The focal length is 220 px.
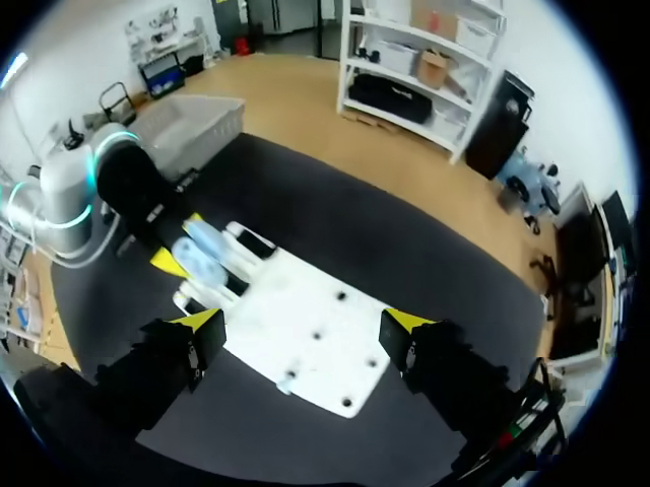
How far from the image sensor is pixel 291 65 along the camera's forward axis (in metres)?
2.465

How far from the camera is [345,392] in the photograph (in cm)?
21.3

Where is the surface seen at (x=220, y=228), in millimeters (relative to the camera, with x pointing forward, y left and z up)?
(320, 143, 13)

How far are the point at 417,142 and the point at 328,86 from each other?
126.6 centimetres

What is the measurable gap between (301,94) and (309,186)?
2.123 metres

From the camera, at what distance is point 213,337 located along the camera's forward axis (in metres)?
0.086

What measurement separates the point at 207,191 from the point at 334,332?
12.52 inches

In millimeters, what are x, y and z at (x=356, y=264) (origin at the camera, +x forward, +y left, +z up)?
(297, -64, -38)

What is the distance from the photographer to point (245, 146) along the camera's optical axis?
1.366 ft

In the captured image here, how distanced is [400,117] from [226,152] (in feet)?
5.502

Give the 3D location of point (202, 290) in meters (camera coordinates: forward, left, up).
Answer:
(0.268, 0.152, -0.076)

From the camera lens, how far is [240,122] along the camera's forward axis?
1.371ft

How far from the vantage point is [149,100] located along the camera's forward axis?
2.005 m

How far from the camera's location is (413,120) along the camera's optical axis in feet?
4.830

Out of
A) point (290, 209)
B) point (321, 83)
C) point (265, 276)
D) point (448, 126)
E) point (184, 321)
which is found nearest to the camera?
point (184, 321)

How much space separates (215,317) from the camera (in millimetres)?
92

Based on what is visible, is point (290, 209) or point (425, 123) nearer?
point (290, 209)

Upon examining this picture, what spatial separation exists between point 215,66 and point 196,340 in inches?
178.29

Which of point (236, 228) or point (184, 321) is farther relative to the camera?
point (236, 228)

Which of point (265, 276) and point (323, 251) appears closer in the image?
point (265, 276)

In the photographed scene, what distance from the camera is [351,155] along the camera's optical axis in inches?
57.63

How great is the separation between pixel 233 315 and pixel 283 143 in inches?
59.65

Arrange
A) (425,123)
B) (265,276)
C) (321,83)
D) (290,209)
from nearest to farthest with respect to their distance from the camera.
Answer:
(265,276)
(290,209)
(425,123)
(321,83)
